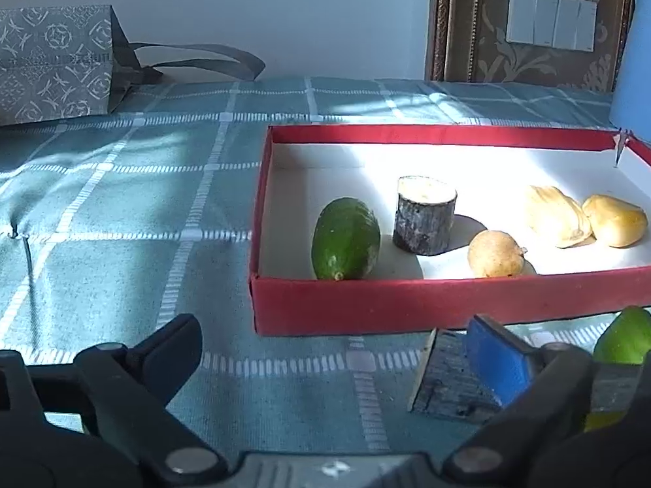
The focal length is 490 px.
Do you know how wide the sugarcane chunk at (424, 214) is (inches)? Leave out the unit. 1.3
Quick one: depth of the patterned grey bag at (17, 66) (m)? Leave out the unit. 0.425
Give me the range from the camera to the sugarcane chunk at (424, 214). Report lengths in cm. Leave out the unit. 25.7
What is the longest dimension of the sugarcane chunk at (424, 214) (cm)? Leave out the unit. 4.6
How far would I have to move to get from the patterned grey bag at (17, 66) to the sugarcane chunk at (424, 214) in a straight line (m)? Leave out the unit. 0.448
